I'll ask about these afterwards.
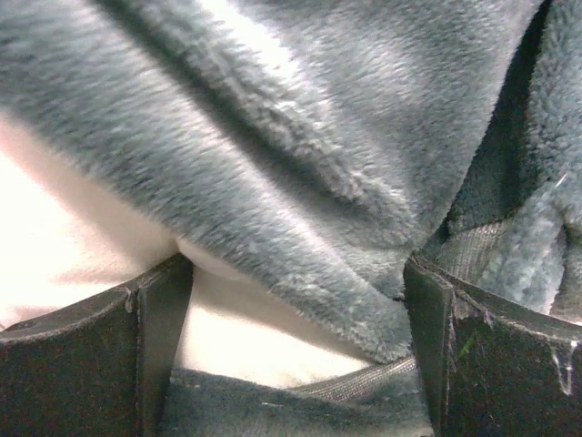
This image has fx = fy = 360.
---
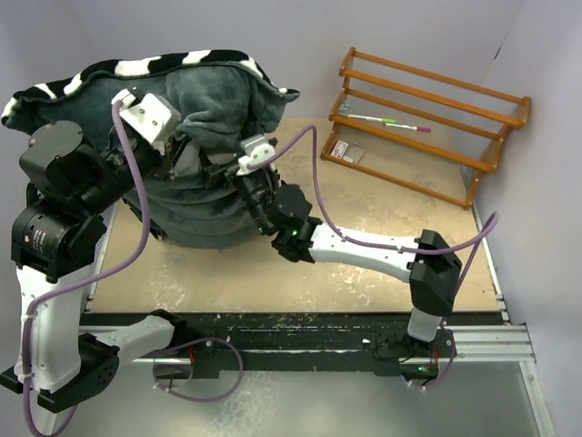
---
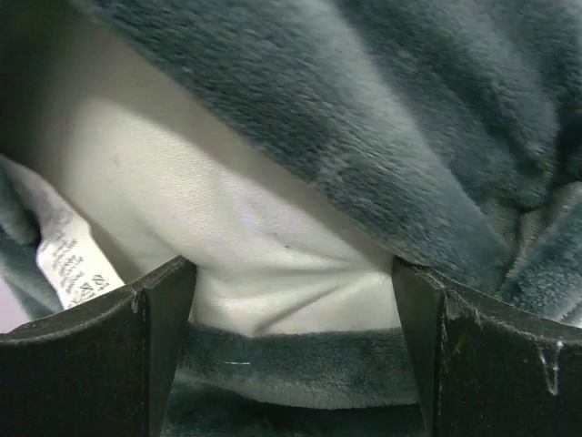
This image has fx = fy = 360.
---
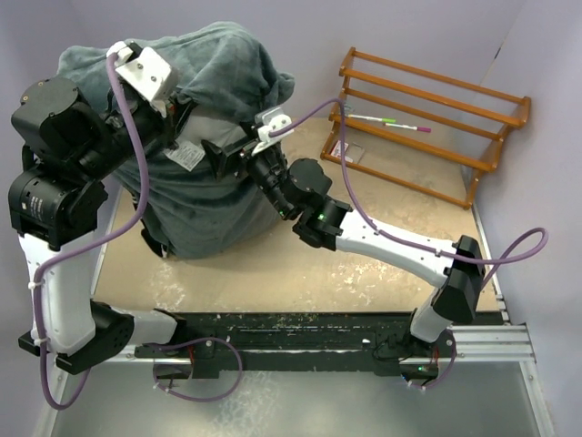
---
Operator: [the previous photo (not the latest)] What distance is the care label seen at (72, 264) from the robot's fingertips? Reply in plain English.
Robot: About 3.2 inches from the care label seen at (72, 264).
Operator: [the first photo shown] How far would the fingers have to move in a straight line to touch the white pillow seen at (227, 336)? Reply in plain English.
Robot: The white pillow seen at (227, 336) is 1.6 inches away.
